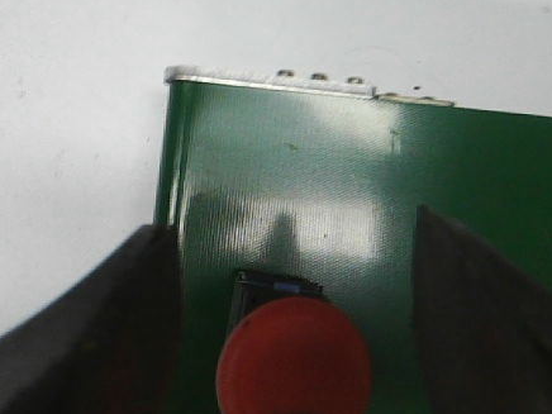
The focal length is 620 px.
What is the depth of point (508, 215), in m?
0.24
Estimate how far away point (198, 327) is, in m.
0.22
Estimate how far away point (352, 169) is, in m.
0.23
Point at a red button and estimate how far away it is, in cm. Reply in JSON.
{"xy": [295, 358], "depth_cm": 13.0}
